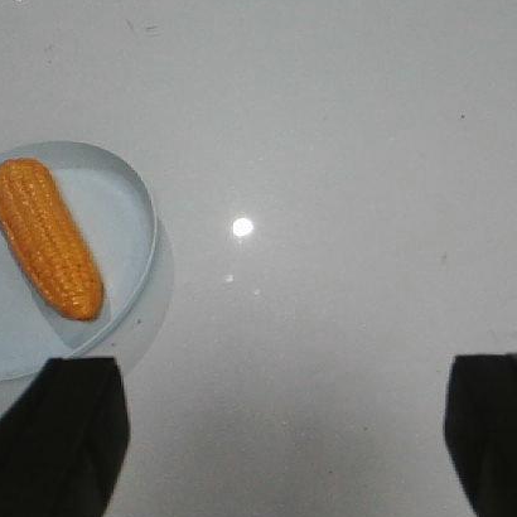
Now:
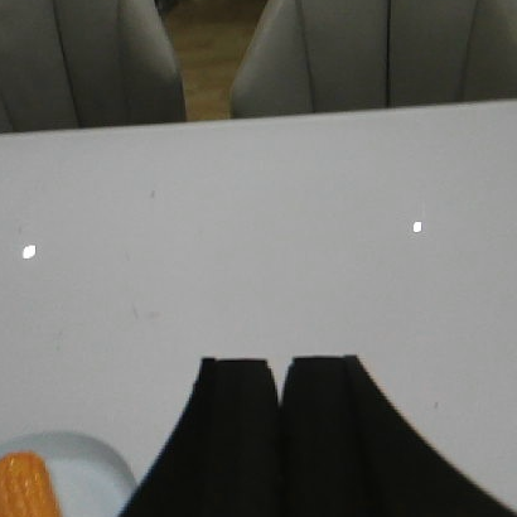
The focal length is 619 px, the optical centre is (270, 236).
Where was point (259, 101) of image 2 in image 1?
out of view
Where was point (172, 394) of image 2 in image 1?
[176, 107]
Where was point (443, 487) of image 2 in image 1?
on the gripper
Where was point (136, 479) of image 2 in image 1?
[147, 187]
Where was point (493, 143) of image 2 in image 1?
out of view
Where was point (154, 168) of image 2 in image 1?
out of view
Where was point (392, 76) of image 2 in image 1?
out of view
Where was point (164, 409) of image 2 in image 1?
[169, 122]
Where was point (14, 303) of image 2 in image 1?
out of view
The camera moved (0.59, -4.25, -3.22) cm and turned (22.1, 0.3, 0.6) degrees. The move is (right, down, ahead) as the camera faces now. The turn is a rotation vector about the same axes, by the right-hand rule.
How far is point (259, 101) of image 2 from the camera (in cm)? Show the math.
Match in image 1: out of view, so can't triangulate
Depth by eye: about 96.6 cm
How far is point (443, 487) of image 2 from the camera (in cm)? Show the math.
Match in image 1: it moves with the camera, so can't triangulate
Depth by eye: about 7.4 cm
